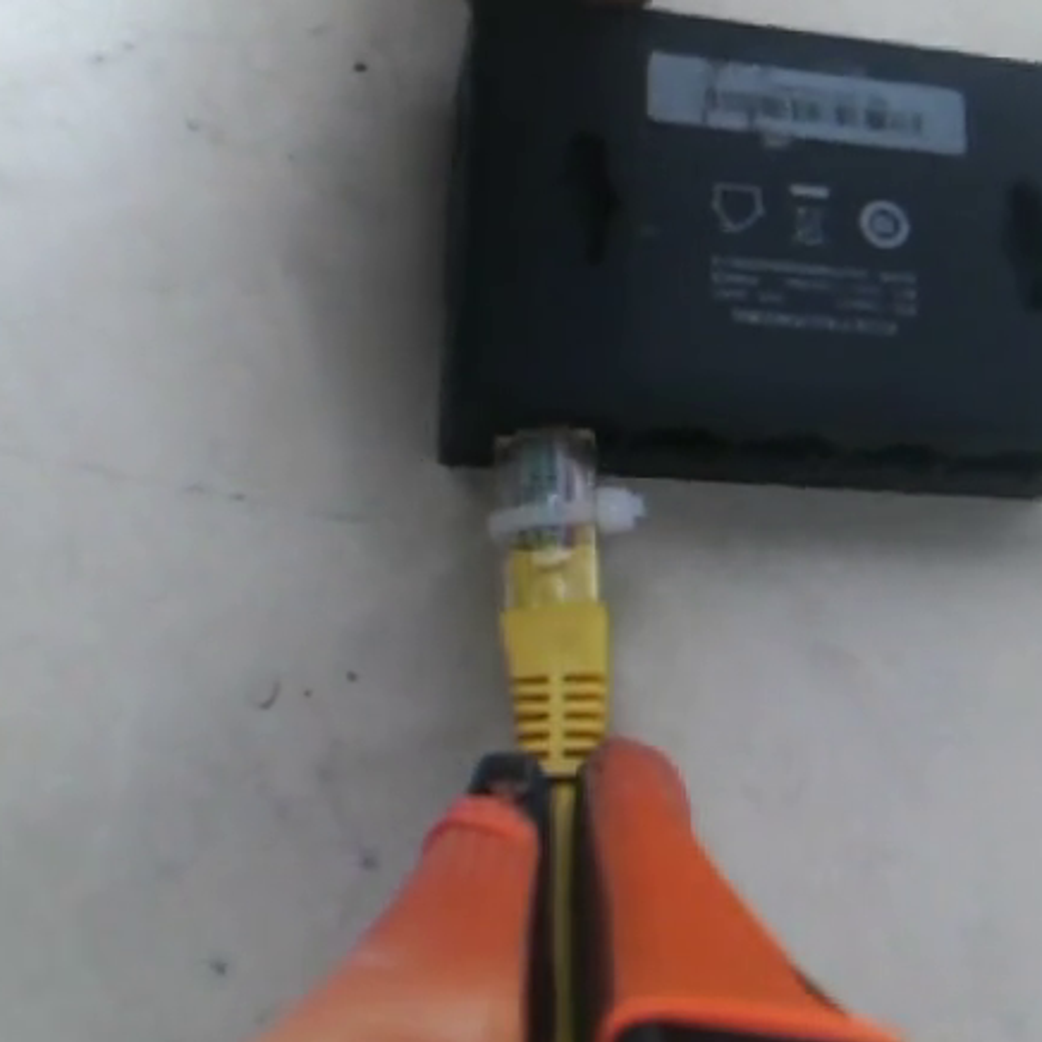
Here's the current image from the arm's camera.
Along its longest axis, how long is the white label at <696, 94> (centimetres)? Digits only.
4
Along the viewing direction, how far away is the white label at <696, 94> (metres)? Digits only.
0.14
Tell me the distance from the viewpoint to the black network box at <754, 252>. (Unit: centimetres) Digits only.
13
